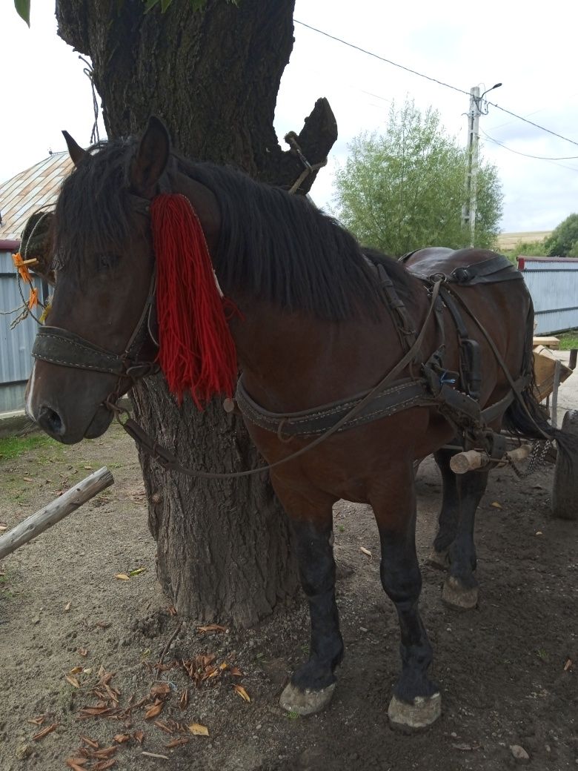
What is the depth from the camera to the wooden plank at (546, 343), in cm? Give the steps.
Edge pixels: (532, 341), (559, 343)
Actual size across the view: about 28.7 cm
Apparent size = sqrt((559 - 532)^2 + (343 - 341)^2) = 27 px
Focal length: about 570 px
Distance = focal length * actual size / apparent size = 570 * 28.7 / 27 = 605.9 cm
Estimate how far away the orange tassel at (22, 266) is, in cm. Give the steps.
Edge pixels: (16, 252), (28, 284)
Actual size across the view: about 12.5 cm
Apparent size = sqrt((28 - 16)^2 + (284 - 252)^2) = 34 px
Distance = focal length * actual size / apparent size = 570 * 12.5 / 34 = 209.6 cm
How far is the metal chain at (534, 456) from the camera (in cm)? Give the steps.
Edge pixels: (514, 474), (551, 441)
Actual size across the view: about 31.9 cm
Apparent size = sqrt((551 - 514)^2 + (474 - 441)^2) = 50 px
Distance = focal length * actual size / apparent size = 570 * 31.9 / 50 = 363.7 cm
